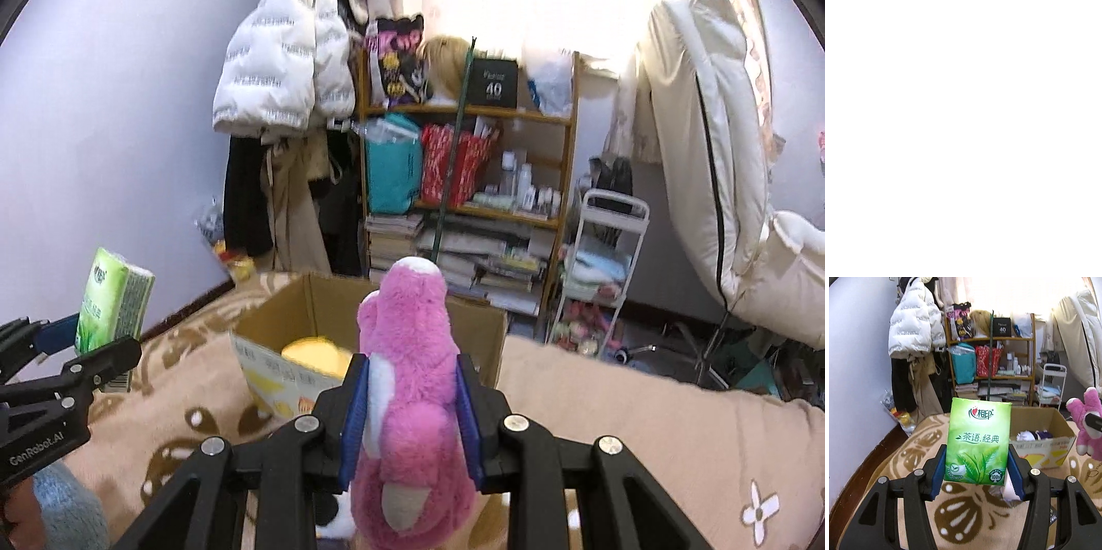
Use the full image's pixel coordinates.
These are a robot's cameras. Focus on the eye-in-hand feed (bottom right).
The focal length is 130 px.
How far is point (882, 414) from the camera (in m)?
0.938
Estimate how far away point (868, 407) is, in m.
0.791
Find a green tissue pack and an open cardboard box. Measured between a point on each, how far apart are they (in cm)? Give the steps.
Green tissue pack: at (978, 441), depth ≈ 10.0 cm
Open cardboard box: at (1058, 424), depth ≈ 32.2 cm
Difference across the image ≈ 23.7 cm
Depth difference = 32.2 − 10.0 = 22.2 cm
Straight-line distance = √(difference across the image² + depth difference²) = √(23.7² + 22.2²) = 32.5 cm
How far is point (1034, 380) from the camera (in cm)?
96.7
